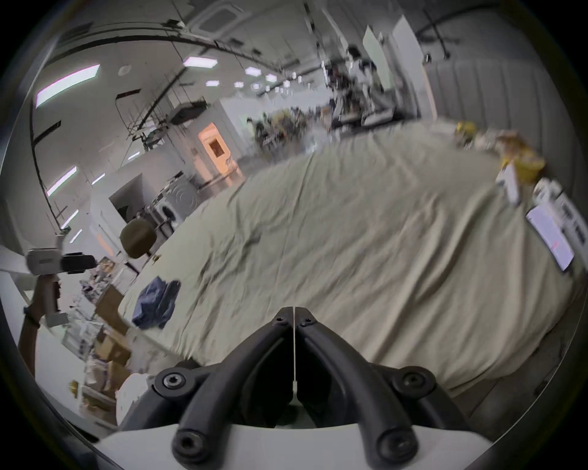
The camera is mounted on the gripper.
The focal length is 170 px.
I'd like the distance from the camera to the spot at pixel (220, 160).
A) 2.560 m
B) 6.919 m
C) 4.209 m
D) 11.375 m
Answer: B)
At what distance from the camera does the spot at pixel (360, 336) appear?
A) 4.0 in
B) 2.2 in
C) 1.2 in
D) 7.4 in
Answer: D)
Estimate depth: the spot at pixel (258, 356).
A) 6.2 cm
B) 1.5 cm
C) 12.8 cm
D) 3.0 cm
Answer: A)
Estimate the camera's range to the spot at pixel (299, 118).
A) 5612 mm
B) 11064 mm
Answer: A)
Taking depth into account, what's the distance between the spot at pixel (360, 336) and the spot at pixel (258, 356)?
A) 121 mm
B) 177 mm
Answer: B)
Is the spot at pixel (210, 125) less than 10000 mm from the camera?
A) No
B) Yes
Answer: B)
